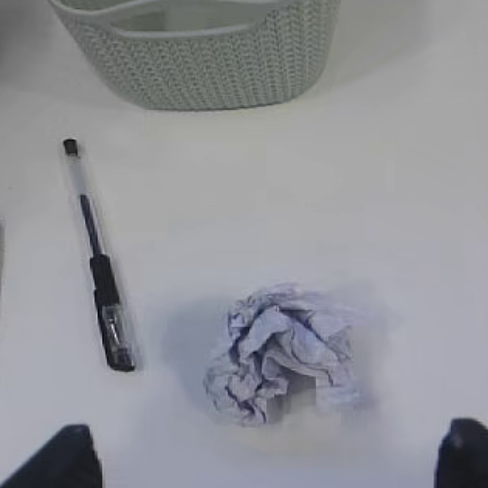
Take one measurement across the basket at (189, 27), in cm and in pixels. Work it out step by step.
Real span ≈ 13.5 cm
Opposite edges: (65, 26), (335, 26)
Span in the image = 335 - 65 = 270 px
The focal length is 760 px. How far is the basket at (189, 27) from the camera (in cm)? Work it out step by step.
Depth = focal length * real span / span in the image = 760 * 13.5 / 270 = 38.0 cm
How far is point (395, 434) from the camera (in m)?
0.348
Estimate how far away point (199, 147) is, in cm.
43.1
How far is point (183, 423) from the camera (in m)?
0.365
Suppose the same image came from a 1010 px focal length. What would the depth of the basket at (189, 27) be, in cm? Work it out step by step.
Depth = focal length * real span / span in the image = 1010 * 13.5 / 270 = 50.5 cm
